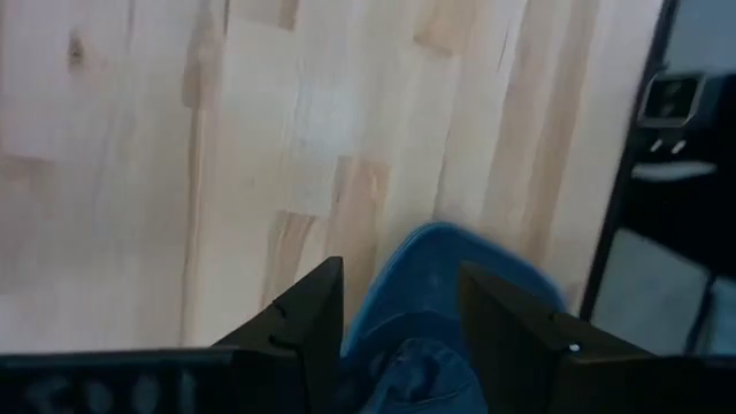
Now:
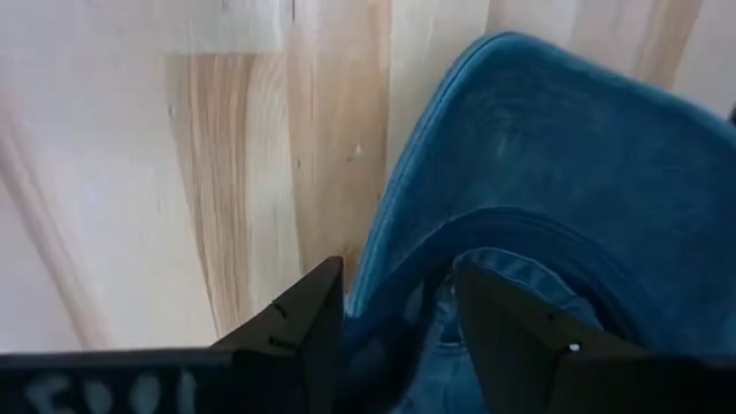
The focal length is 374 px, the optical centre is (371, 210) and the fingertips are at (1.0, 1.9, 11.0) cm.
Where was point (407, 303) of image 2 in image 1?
[372, 361]
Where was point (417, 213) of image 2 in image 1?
[383, 305]
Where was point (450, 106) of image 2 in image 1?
[406, 254]
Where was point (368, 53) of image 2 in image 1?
[369, 224]
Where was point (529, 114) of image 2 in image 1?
[450, 265]
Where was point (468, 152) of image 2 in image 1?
[414, 283]
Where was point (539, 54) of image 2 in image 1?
[457, 235]
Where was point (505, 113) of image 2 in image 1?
[436, 263]
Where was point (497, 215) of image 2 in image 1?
[429, 321]
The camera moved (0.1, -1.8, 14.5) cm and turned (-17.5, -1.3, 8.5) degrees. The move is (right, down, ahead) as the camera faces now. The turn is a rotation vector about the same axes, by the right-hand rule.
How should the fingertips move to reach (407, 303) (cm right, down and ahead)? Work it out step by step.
Match in image 1: (372, 361)
Lens distortion: small
Corrected for the turn = (372, 361) rotated by (17.5, 1.3, -8.5) degrees = (393, 238)
Disparity in y = 238 - 303 = -65 px
Pixels from centre = 238 - 210 = 28 px
Depth = (focal length * move down - pixels from centre * move ahead) / disparity = (374 * (-1.8) - 28 * 14.5) / (-65) = (-673.2 - 406) / (-65) = -1079.2 / (-65) = 16.6 cm
Right of the camera = (x - centre x) * depth / focal length = (407 - 371) * 16.6 / 374 = 1.6 cm
Down from the camera = (y - centre y) * depth / focal length = (303 - 210) * 16.6 / 374 = 4.1 cm
From the fingertips = (right, down, depth) - fingertips = (1.6, 4.1, 16.6) - (1.0, 1.9, 11.0) = (0.6, 2.2, 5.6) cm
If I closed now, would that point be between the fingertips? no
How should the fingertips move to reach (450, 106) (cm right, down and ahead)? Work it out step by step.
Match in image 1: (406, 254)
Lens distortion: small
Corrected for the turn = (406, 254) rotated by (17.5, 1.3, -8.5) degrees = (413, 133)
Disparity in x = 413 - 450 = -37 px
Pixels from centre = 413 - 371 = 42 px
Depth = (focal length * move right - pixels from centre * move ahead) / disparity = (374 * 0.1 - 42 * 14.5) / (-37) = (37.4 - 609) / (-37) = -571.6 / (-37) = 15.4 cm
Right of the camera = (x - centre x) * depth / focal length = (450 - 371) * 15.4 / 374 = 3.3 cm
Down from the camera = (y - centre y) * depth / focal length = (106 - 210) * 15.4 / 374 = -4.3 cm
From the fingertips = (right, down, depth) - fingertips = (3.3, -4.3, 15.4) - (1.0, 1.9, 11.0) = (2.3, -6.2, 4.4) cm
If I closed now, would that point be between the fingertips? no
